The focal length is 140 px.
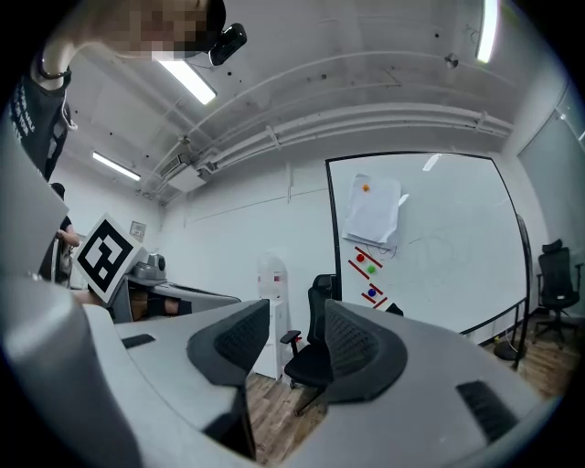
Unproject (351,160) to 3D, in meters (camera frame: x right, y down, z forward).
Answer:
(0.283, -0.364, 0.625)

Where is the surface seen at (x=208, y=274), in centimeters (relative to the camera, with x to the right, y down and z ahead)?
(-142.9, 70.3, 200.7)

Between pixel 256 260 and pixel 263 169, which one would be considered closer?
pixel 256 260

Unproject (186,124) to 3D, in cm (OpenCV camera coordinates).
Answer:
(-154.2, -152.9, 135.2)

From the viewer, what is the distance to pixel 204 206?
2511 mm

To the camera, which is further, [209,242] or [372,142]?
[209,242]

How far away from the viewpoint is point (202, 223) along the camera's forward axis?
2392mm

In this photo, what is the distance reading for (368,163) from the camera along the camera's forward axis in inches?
23.36

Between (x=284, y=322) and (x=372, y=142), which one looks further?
(x=372, y=142)

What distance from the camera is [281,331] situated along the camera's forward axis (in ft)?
4.093

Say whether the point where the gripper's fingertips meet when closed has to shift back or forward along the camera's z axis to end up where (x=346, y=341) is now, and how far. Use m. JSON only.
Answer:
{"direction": "back", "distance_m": 0.035}

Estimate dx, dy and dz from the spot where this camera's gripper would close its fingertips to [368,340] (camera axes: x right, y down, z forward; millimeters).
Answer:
(44, 2, -53)

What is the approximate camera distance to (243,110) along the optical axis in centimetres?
150.1

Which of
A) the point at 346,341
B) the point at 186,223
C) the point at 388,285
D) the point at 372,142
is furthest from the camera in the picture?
the point at 186,223

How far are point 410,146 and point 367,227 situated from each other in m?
1.958

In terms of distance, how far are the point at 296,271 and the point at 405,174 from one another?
1337 mm

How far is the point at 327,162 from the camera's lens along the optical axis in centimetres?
66.5

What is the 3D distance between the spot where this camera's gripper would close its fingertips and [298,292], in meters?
1.486

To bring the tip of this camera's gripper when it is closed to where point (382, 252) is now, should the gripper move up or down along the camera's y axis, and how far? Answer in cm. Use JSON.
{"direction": "down", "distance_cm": 2.7}

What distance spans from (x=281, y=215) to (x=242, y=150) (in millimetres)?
1176

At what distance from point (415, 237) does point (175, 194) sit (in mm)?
4821

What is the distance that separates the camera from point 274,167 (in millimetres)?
2070

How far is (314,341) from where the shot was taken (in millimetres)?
1100

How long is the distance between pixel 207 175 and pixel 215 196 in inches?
19.05

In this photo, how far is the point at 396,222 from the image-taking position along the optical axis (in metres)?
0.467

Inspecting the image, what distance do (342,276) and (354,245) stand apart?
5.17 inches

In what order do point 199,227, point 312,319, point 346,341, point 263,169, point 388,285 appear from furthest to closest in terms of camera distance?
point 199,227 > point 263,169 > point 312,319 > point 388,285 > point 346,341
